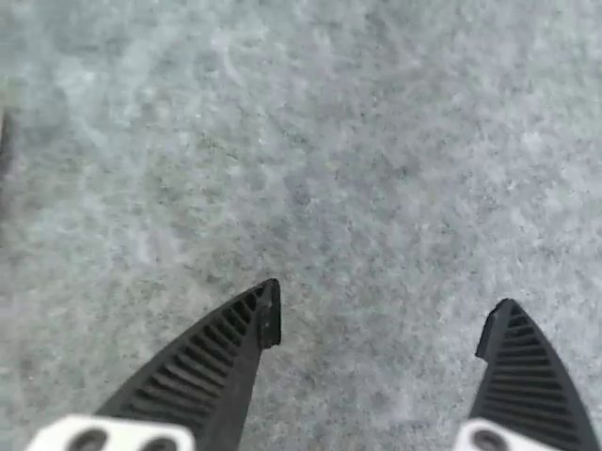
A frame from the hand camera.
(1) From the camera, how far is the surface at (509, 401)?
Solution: 8.4 centimeters.
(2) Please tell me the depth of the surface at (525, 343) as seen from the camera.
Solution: 10.1 centimeters.
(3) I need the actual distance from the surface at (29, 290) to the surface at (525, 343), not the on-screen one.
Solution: 13.7 centimeters.
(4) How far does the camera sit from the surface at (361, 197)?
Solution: 14.6 centimeters.
